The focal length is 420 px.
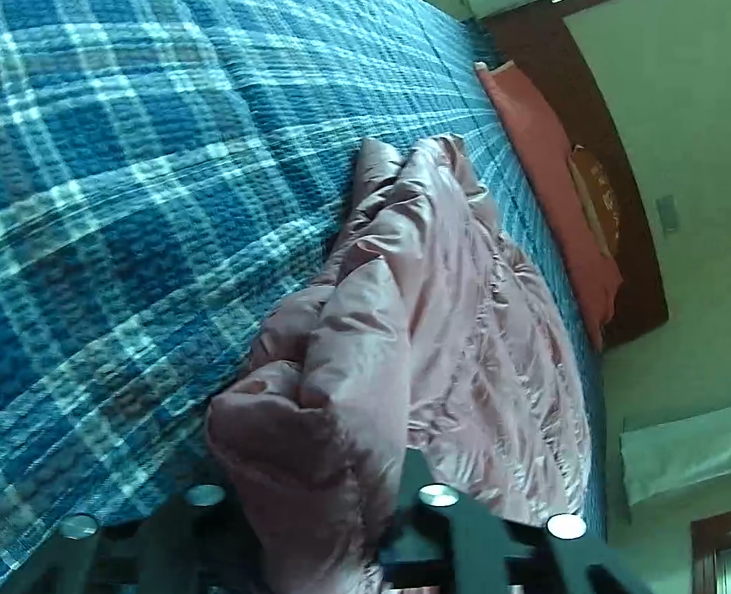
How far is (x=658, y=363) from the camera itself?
141.2 cm

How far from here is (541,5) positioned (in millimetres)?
1240

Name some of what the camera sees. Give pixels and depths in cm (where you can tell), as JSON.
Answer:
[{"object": "dark wooden headboard", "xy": [640, 247], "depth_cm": 148.0}, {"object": "blue plaid bed", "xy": [4, 199]}, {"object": "shiny pink quilted puffer jacket", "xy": [447, 308]}]

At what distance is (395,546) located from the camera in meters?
0.067

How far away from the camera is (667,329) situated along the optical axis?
1.518m

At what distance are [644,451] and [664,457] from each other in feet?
0.194

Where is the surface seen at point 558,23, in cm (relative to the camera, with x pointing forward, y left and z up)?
(124.9, -77.9, 105.5)

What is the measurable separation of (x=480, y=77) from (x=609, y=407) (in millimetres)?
1241

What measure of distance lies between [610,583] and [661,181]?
1.896m

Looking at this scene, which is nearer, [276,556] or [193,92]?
[276,556]

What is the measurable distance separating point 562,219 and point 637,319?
2.665ft

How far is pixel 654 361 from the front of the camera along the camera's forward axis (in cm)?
142.9

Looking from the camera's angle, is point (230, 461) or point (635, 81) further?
point (635, 81)

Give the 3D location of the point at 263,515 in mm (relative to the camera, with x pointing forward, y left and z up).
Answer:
(73, 19, -43)

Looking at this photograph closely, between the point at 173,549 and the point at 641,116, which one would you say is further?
the point at 641,116

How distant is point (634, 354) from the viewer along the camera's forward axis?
1542 mm

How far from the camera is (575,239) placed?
1.190m

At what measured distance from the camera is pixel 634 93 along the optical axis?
1.303m
